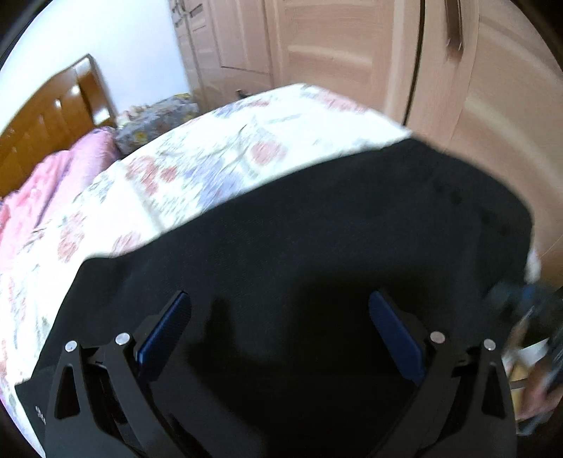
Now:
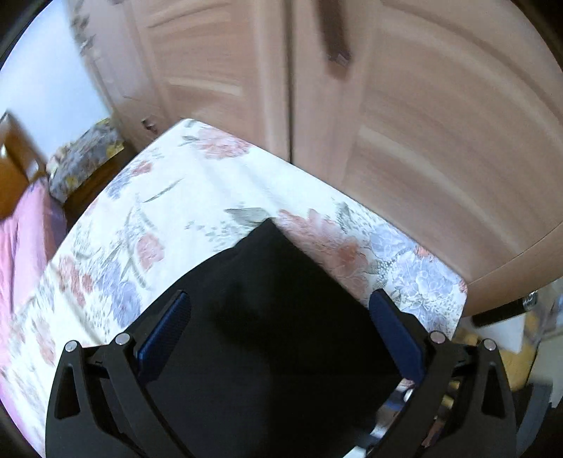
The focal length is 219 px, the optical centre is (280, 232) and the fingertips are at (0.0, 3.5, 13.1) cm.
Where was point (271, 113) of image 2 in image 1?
[394, 84]
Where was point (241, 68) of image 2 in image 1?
[376, 42]
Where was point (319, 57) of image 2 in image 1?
[441, 42]
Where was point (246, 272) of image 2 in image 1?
[370, 181]
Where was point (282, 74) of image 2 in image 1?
[413, 51]
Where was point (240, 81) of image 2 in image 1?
[371, 53]
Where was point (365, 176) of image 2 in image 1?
[467, 144]
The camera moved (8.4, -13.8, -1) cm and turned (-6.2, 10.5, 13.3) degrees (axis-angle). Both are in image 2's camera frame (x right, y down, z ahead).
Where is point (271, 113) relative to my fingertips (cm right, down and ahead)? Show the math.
Match in image 1: (394, 84)
Lens distortion: too large to triangulate
Depth ~ 25.0 cm
Right of the camera ~ -1.2 cm
Down from the camera ~ -15.2 cm
Offset = (right, down, depth) - fingertips = (-1.2, -15.2, 25.0) - (0.0, 3.5, 13.1) = (-1.2, -18.7, 11.9) cm
Is that point where the fingertips would close? no
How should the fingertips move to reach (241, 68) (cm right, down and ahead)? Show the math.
Match in image 1: (376, 42)
Lens distortion: too large to triangulate
Depth ~ 21.4 cm
Right of the camera ~ -4.9 cm
Down from the camera ~ -20.5 cm
Offset = (right, down, depth) - fingertips = (-4.9, -20.5, 21.4) - (0.0, 3.5, 13.1) = (-4.9, -24.0, 8.3) cm
Is that point where the fingertips would close? no
